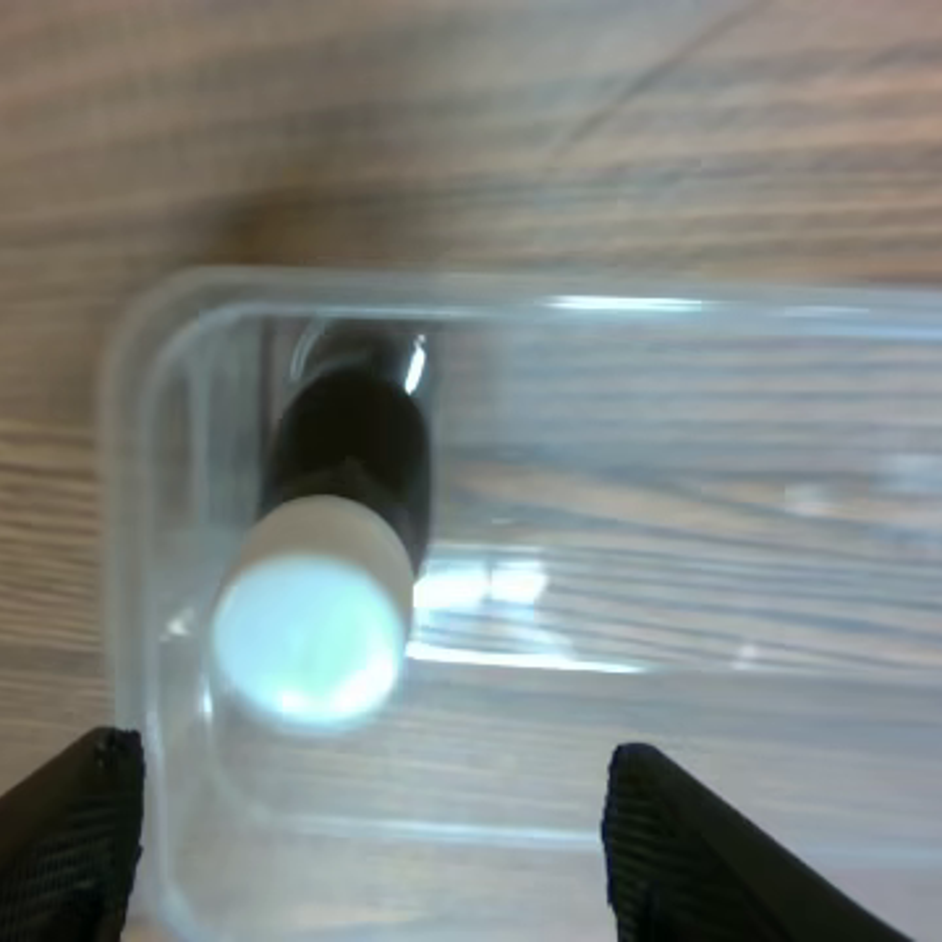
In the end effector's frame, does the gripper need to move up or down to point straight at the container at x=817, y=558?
Down.
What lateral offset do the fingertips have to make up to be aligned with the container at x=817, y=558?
128 mm to the right.
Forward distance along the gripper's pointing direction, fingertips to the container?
135 mm.
